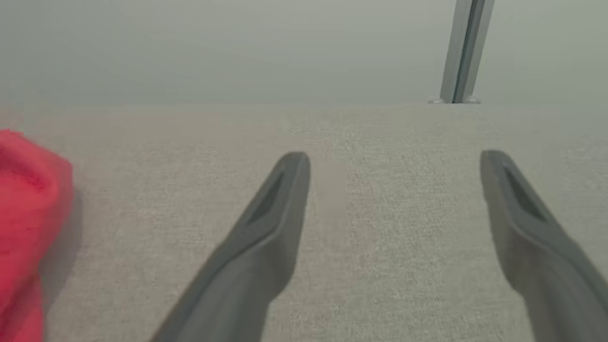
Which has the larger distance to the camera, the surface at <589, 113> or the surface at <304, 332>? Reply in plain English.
Between the surface at <589, 113> and the surface at <304, 332>, the object deeper in the scene is the surface at <589, 113>.
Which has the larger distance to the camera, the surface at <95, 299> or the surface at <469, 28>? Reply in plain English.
Between the surface at <95, 299> and the surface at <469, 28>, the object deeper in the scene is the surface at <469, 28>.
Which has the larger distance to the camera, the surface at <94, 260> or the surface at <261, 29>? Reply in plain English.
Between the surface at <94, 260> and the surface at <261, 29>, the object deeper in the scene is the surface at <261, 29>.
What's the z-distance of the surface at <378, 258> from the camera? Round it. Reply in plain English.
The surface at <378, 258> sits 25 centimeters from the camera.
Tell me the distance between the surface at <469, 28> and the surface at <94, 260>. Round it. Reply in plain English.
As the crow flies, the surface at <469, 28> to the surface at <94, 260> is 65 centimeters.
